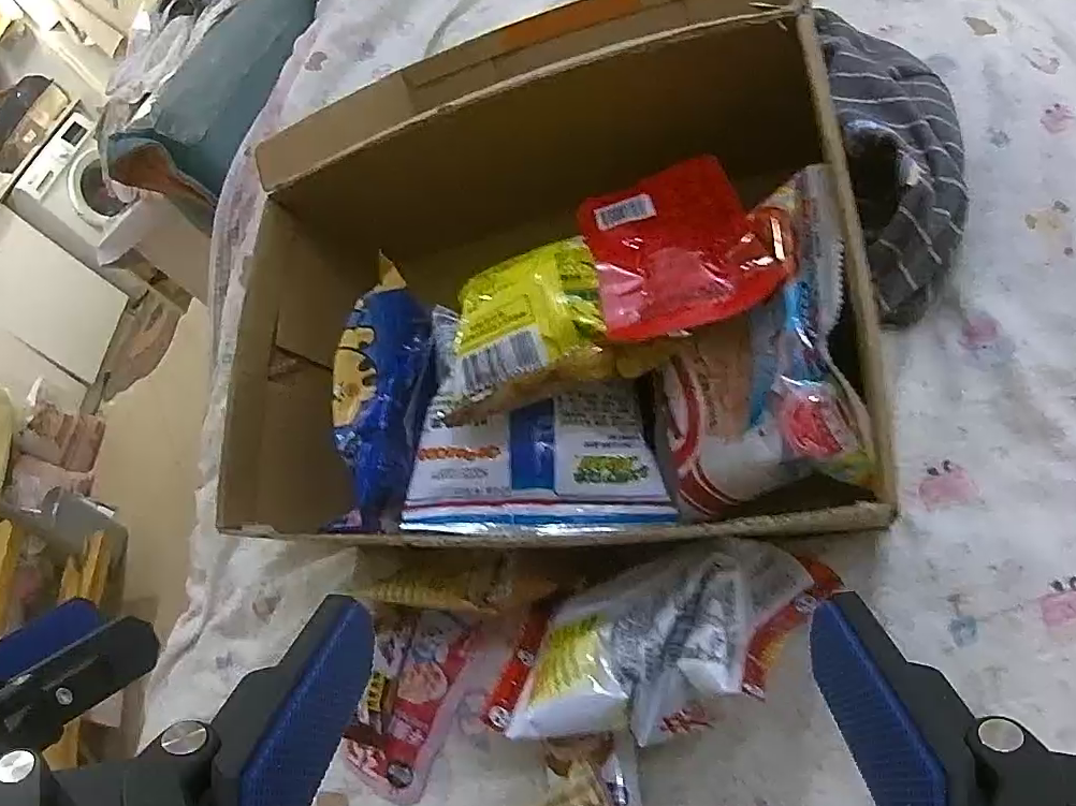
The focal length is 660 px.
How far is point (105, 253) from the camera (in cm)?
81.8
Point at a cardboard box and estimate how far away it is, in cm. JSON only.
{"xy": [248, 356], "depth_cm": 29.7}
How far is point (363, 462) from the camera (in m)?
0.248
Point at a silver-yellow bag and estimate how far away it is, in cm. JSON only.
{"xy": [618, 647], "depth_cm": 19.6}
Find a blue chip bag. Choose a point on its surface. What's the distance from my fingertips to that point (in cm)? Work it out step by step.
Where the fingertips would meet: at (596, 610), depth: about 12.9 cm
Blue chip bag: at (376, 400), depth: about 25.5 cm
Ahead = object depth - fingertip depth = 25.5 - 12.9 = 12.6 cm
Right of the fingertips: about -8.7 cm
Down from the fingertips: about -4.7 cm
Straight-line distance = sqrt(ahead^2 + right^2 + down^2) = sqrt(12.6^2 + (-8.7)^2 + (-4.7)^2) = 16.0 cm
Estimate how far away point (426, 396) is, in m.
0.265
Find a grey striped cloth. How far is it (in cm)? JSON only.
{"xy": [902, 165], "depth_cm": 23.7}
